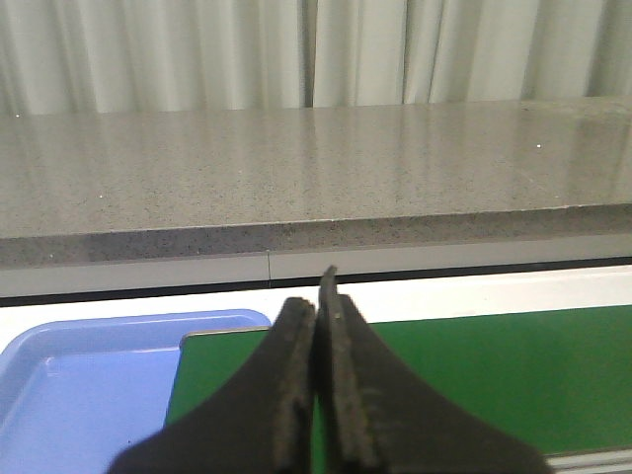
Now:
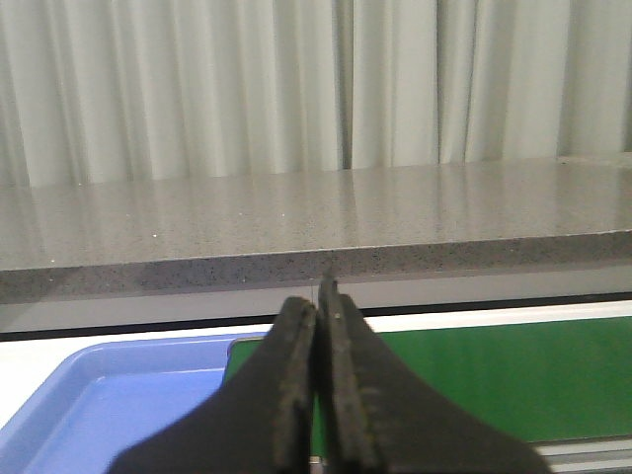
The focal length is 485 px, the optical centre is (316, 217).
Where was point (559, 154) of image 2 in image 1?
[523, 97]
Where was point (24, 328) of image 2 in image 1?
out of view
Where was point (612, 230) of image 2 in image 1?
[566, 205]
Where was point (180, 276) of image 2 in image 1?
[130, 248]
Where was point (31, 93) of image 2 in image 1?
out of view
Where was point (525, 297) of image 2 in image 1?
[477, 266]
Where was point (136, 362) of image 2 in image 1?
[87, 344]
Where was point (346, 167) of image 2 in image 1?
[307, 104]
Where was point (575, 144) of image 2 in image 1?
[539, 85]
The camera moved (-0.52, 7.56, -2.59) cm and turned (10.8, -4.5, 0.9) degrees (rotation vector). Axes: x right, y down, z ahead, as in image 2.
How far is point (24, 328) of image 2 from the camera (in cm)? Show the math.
Same point in image 1: out of view, so can't triangulate
Depth ≈ 62.0 cm
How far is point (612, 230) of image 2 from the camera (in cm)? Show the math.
Same point in image 1: (566, 205)
Lens distortion: small
With the camera's turn undone = (566, 205) rotated by (-10.8, 4.5, -0.9) degrees = (621, 294)
Disparity in y = 294 - 230 = 64 px
Pixels from centre = 294 - 217 = 77 px
Depth = (focal length × move down - pixels from centre × move ahead) / disparity = (485 × 7.56 - 77 × (-2.59)) / 64 = (3666.6 - (-199.43)) / 64 = 3866.03 / 64 = 60.4 cm
